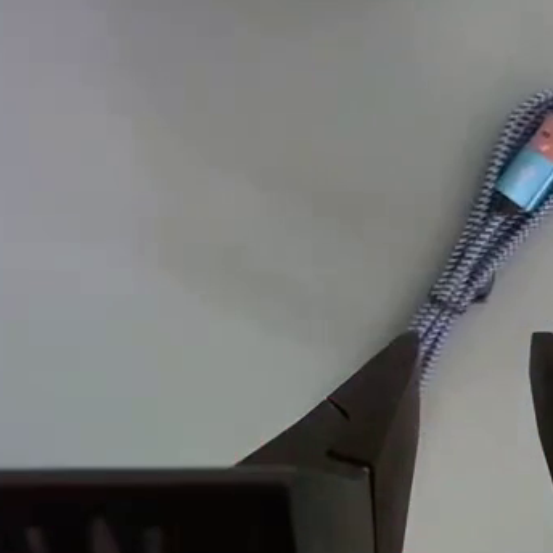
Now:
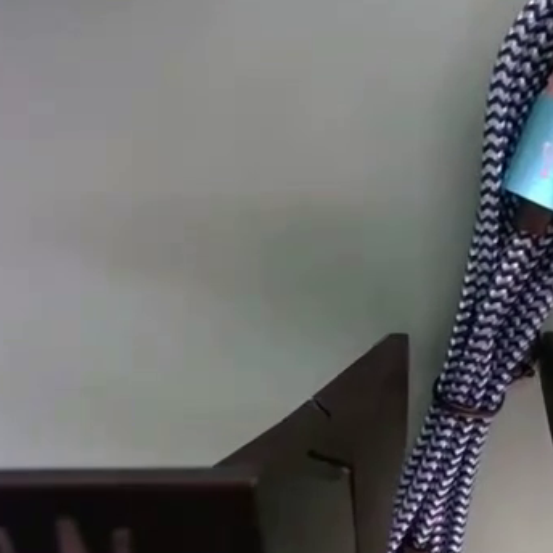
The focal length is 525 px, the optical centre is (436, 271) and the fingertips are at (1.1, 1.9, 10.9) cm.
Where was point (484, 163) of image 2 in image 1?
[487, 172]
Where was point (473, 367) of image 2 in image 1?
[456, 281]
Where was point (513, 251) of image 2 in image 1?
[492, 222]
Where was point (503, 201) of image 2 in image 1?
[493, 195]
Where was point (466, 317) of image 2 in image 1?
[458, 254]
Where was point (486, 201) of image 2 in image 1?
[484, 193]
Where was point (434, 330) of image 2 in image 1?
[434, 254]
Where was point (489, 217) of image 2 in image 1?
[483, 202]
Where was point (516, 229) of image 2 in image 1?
[497, 210]
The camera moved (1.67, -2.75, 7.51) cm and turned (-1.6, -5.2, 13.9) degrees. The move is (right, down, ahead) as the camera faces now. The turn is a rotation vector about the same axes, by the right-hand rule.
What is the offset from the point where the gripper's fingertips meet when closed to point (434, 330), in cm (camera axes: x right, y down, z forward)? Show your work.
In image 1: (434, 254)
Lens distortion: small
Without the rotation = (434, 254) rotated by (1.6, 5.2, -13.9) degrees = (475, 235)
Shift in y = 235 - 330 = -95 px
Pixels from centre = 235 - 271 = -36 px
Depth = (focal length × move down - pixels from centre × move ahead) / shift = (525 × (-2.75) - (-36) × 7.51) / (-95) = (-1443.75 - (-270.36)) / (-95) = -1173.39 / (-95) = 12.4 cm
Right of the camera = (x - centre x) × depth / focal length = (434 - 436) × 12.4 / 525 = 0.0 cm
Down from the camera = (y - centre y) × depth / focal length = (330 - 271) × 12.4 / 525 = 1.4 cm
Offset = (right, down, depth) - fingertips = (0.0, 1.4, 12.4) - (1.1, 1.9, 10.9) = (-1.1, -0.5, 1.5) cm
Would closing now pinch that exact spot? maybe
